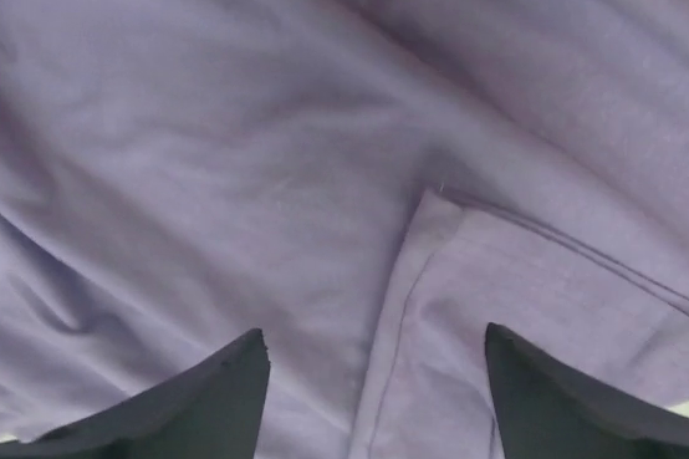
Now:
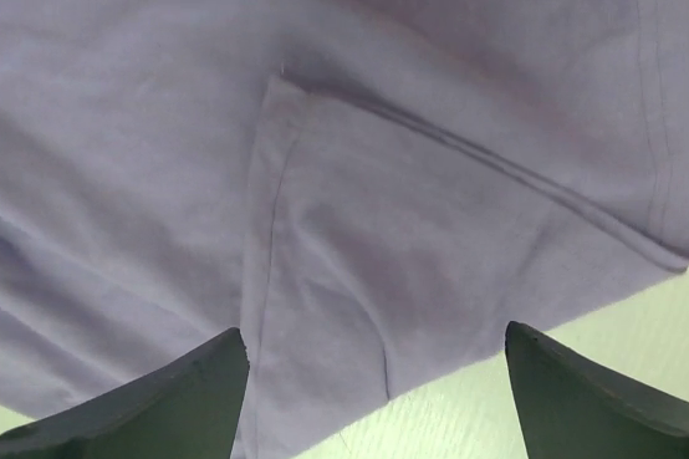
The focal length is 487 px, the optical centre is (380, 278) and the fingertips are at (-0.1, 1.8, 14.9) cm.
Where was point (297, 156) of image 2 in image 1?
[436, 259]
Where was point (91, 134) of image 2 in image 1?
[220, 224]
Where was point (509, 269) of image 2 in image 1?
[619, 362]
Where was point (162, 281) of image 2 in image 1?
[283, 364]
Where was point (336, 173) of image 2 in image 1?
[467, 273]
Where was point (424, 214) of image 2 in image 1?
[545, 311]
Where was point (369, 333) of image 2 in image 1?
[479, 415]
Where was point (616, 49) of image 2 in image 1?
out of view
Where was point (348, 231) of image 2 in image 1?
[470, 324]
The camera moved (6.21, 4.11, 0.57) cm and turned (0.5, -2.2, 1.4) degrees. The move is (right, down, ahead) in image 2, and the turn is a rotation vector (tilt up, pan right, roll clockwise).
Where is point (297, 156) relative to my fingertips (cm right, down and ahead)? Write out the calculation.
Match in image 1: (436, 259)
Lens distortion: small
With the camera's turn undone = (436, 259) rotated by (-0.5, 2.2, -1.4) degrees = (455, 262)
Shift in x = 455 - 297 = 158 px
Pixels from centre = 455 - 380 = 75 px
Depth = (focal length * move right - pixels from centre * move ahead) / shift = (487 * 6.21 - 75 * 0.57) / 158 = (3024.27 - 42.75) / 158 = 2981.52 / 158 = 18.9 cm
Right of the camera = (x - centre x) * depth / focal length = (297 - 380) * 18.9 / 487 = -3.2 cm
Down from the camera = (y - centre y) * depth / focal length = (156 - 278) * 18.9 / 487 = -4.7 cm
From the fingertips = (right, down, depth) - fingertips = (-3.2, -4.7, 18.9) - (-0.1, 1.8, 14.9) = (-3.1, -6.5, 4.0) cm
Between the fingers? no
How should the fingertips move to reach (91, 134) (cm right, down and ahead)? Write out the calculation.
Match in image 1: (220, 224)
Lens distortion: small
With the camera's turn undone = (220, 224) rotated by (-0.5, 2.2, -1.4) degrees = (239, 233)
Shift in x = 239 - 91 = 148 px
Pixels from centre = 239 - 380 = -141 px
Depth = (focal length * move right - pixels from centre * move ahead) / shift = (487 * 6.21 - (-141) * 0.57) / 148 = (3024.27 - (-80.37)) / 148 = 3104.64 / 148 = 21.0 cm
Right of the camera: about -12.7 cm
Down from the camera: about -6.2 cm
From the fingertips = (right, down, depth) - fingertips = (-12.7, -6.2, 21.0) - (-0.1, 1.8, 14.9) = (-12.6, -8.0, 6.1) cm
Between the fingers? no
